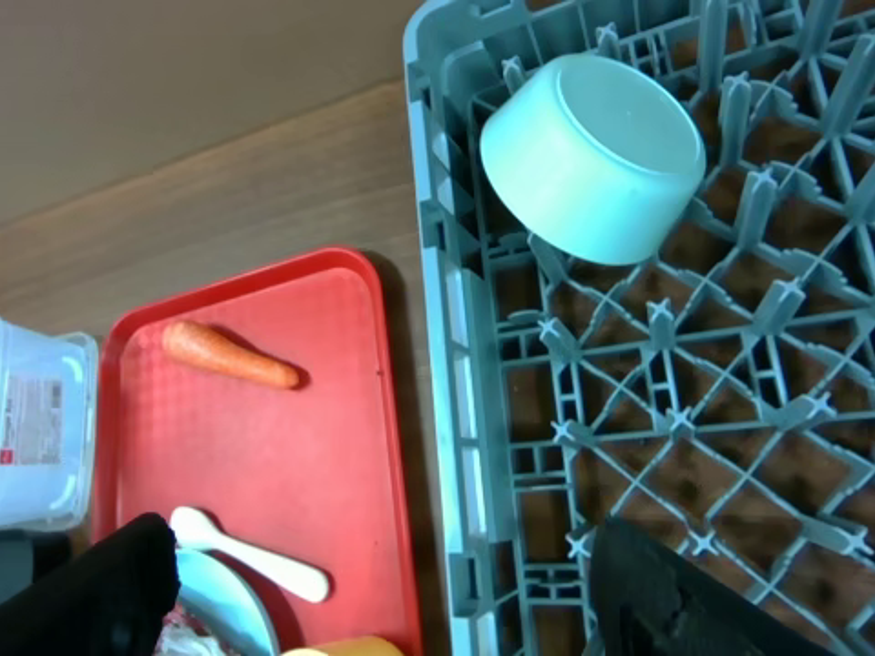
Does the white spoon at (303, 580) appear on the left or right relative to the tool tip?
The answer is left.
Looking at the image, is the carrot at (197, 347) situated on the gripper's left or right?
Left, that's it.
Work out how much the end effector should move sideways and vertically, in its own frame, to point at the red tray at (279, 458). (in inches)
Go 3.1 in left and 8.3 in down.
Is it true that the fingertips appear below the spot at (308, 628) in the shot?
No.
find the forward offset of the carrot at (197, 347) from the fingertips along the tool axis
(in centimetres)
About 35.4 cm along the axis.
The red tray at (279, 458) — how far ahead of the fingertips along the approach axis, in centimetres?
Still 30.1 cm.
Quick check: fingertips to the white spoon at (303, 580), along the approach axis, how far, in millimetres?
About 233 mm.
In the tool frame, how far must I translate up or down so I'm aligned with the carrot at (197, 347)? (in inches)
Go 5.6 in down.
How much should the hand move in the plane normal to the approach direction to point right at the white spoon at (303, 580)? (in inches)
Move 2.2 in left and 10.5 in down.
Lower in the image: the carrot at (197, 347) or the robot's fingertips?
In the image, the robot's fingertips appear lower than the carrot at (197, 347).
